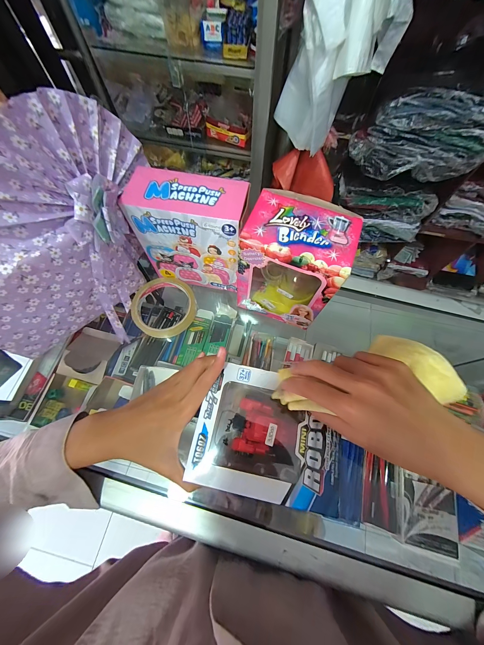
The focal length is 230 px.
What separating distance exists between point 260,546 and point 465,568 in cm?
40.1

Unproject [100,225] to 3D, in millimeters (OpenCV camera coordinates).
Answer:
(-135, -92, 221)

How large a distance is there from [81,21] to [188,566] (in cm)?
121.6

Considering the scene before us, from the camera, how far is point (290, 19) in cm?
52.6

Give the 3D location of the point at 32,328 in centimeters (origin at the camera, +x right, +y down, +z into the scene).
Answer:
(-24.2, 0.6, 26.8)

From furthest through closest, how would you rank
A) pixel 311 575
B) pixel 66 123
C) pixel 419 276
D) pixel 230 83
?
pixel 419 276, pixel 230 83, pixel 311 575, pixel 66 123

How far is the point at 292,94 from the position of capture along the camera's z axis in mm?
670

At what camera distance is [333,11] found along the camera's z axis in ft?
1.596

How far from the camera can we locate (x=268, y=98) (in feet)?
2.099

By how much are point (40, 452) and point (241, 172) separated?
1143 millimetres

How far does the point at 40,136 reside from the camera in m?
0.195

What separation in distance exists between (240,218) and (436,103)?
79.5 cm

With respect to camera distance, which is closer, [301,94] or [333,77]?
[333,77]

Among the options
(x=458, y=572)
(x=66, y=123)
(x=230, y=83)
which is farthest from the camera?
(x=230, y=83)

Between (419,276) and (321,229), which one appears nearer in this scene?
(321,229)

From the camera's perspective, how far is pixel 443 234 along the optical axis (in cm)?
102.5

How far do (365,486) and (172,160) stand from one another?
4.472 ft

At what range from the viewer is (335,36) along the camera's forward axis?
0.508 metres

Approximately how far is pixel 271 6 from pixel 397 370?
789 millimetres

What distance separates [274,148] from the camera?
1.031 m

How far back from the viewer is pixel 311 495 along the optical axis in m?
0.215

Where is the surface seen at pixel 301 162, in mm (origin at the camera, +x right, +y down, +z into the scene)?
(203, -551, 797)

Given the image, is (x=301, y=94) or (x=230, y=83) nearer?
(x=301, y=94)
